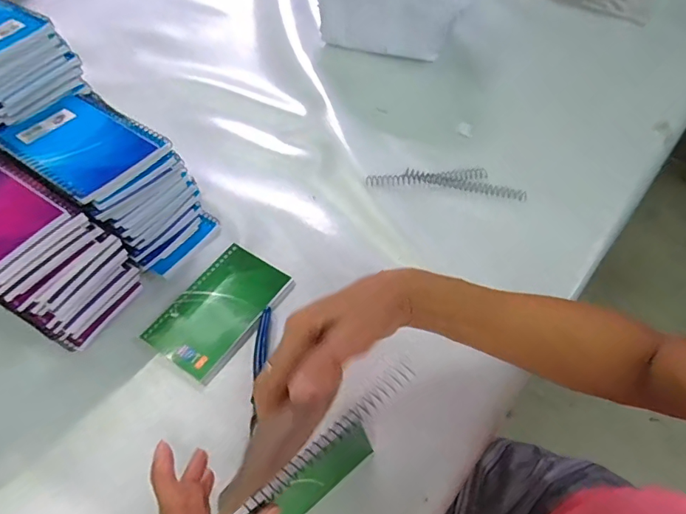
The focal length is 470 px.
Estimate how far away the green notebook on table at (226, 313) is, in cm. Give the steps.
Opposite edges: (263, 261), (171, 362)
Real span: about 13.5 cm
Apparent span = sqrt((263 - 171)^2 + (362 - 261)^2) = 137 px
Depth = focal length * real span / apparent span = 470 * 13.5 / 137 = 46.3 cm
